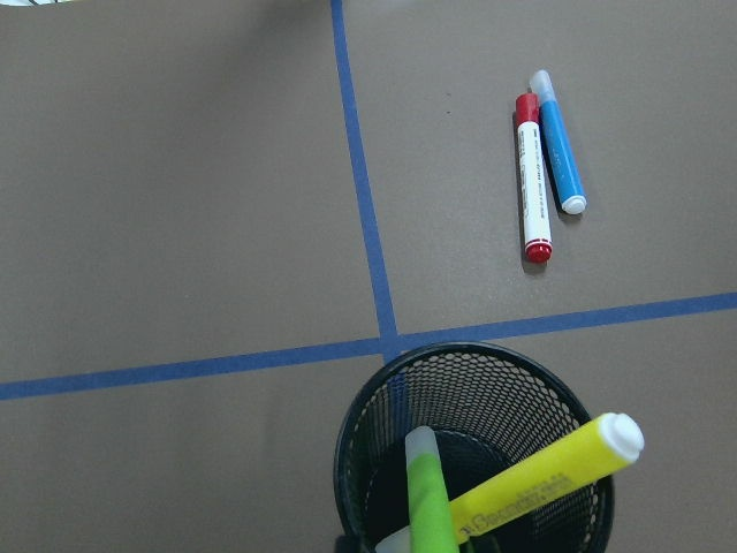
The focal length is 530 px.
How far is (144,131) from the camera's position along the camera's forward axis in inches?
16.10

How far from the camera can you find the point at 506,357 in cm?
19.5

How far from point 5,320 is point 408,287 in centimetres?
24.7

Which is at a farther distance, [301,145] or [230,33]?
[230,33]

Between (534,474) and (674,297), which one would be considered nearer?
(534,474)

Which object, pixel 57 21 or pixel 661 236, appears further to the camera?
pixel 57 21

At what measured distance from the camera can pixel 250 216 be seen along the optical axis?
360 mm

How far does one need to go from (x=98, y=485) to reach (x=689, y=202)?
0.39 metres

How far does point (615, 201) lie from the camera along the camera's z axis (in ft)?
1.16

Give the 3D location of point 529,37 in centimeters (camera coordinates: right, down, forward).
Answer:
(13.7, -20.3, 45.3)

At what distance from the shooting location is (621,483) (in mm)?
259

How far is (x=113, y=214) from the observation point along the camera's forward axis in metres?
0.36

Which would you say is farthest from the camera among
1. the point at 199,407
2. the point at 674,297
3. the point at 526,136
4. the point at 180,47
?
the point at 180,47

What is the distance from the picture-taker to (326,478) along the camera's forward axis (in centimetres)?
26.6

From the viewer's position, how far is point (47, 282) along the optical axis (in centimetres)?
33.7

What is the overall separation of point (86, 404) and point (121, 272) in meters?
0.09

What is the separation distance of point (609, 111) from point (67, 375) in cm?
41.0

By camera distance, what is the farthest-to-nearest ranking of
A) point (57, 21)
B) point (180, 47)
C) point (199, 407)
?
point (57, 21) > point (180, 47) > point (199, 407)

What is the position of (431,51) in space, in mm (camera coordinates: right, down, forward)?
(53, -189, 449)

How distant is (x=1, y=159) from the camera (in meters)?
0.40

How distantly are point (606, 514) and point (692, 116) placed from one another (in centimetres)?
33.5

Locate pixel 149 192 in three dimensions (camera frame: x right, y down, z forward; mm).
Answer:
(-155, -58, 374)

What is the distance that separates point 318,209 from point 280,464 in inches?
6.61
